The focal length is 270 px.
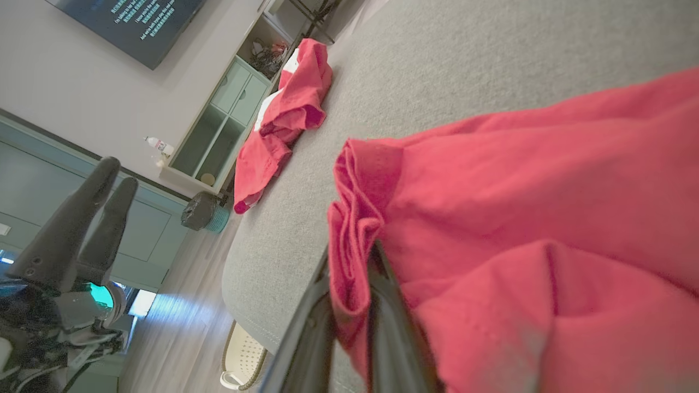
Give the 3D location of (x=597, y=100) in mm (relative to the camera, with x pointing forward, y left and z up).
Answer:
(88, -84, 40)

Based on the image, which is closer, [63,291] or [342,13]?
[63,291]

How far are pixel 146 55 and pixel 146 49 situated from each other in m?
0.049

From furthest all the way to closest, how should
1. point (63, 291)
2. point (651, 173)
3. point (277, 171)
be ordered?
point (277, 171) → point (63, 291) → point (651, 173)

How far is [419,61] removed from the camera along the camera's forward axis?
20.2 cm

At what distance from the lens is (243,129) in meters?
2.082

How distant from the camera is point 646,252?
2.73 inches

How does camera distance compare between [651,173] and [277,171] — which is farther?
[277,171]

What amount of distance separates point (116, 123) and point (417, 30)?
2354 millimetres

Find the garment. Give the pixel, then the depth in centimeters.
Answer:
(519, 218), 8.5 centimeters

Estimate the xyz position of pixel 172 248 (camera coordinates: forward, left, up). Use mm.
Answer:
(2419, 1605, -260)

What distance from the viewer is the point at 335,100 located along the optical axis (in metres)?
0.309

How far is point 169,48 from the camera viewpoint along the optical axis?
76.73 inches

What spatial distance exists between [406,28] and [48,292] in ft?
1.105

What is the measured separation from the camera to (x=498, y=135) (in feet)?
0.322

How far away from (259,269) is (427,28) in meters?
0.284

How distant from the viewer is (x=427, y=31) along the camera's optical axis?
21.1 cm

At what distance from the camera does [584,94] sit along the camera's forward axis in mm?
95
